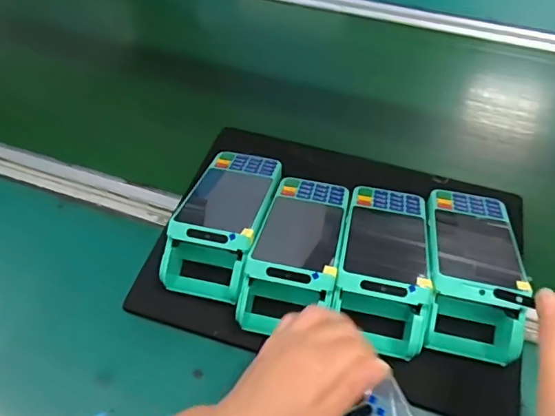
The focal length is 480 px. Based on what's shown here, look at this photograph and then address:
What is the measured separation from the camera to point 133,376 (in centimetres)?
42.1

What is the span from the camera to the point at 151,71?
131.3cm

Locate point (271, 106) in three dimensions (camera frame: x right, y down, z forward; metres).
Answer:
(-0.017, -0.302, 1.418)

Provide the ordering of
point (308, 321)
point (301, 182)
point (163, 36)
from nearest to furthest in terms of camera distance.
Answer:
1. point (308, 321)
2. point (301, 182)
3. point (163, 36)

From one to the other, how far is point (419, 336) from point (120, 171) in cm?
109.5

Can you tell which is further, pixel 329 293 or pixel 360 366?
pixel 329 293

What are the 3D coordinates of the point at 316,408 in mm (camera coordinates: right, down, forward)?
(23, 119, 285)

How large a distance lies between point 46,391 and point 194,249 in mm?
459

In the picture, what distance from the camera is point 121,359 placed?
432 millimetres

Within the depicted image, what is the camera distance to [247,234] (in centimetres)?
41.9

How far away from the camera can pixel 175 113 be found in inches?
54.65

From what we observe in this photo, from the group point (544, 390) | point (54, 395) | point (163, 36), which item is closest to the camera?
point (544, 390)

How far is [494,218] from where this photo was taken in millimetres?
466

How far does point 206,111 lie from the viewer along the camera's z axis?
55.69 inches

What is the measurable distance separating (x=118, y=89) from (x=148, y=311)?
100.0cm

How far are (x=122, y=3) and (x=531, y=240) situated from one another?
3.267 feet

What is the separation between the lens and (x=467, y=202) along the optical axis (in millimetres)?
483

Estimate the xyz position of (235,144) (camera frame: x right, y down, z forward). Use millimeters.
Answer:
(-52, -79, 593)

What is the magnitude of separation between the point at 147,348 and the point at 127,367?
24 mm

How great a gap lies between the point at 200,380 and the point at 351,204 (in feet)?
0.716

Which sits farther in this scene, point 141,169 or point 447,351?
point 141,169

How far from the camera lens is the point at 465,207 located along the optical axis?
47.3 centimetres
